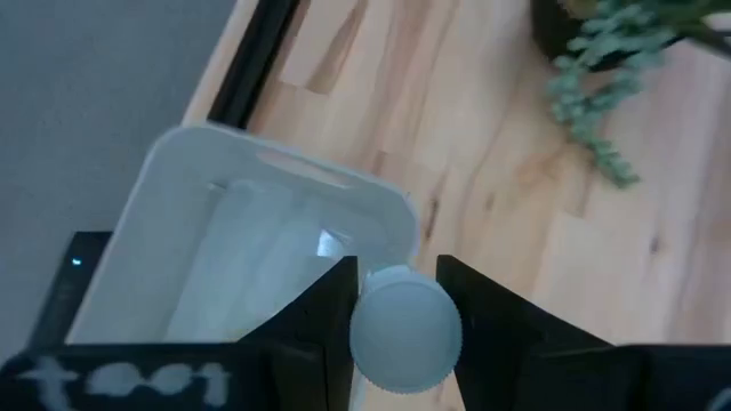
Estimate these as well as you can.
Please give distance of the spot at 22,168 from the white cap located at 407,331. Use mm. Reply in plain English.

The direct distance between the spot at 22,168 and the white cap located at 407,331 works out to 1430 mm.

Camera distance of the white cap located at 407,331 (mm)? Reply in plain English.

The distance between the lens and the white cap located at 407,331 is 79 mm.

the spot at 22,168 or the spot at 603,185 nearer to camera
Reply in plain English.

Checking the spot at 22,168 against the spot at 603,185, the one with less depth is the spot at 603,185.

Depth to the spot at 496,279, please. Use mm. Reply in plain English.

Relative to the camera, the spot at 496,279 sits at a depth of 251 mm.

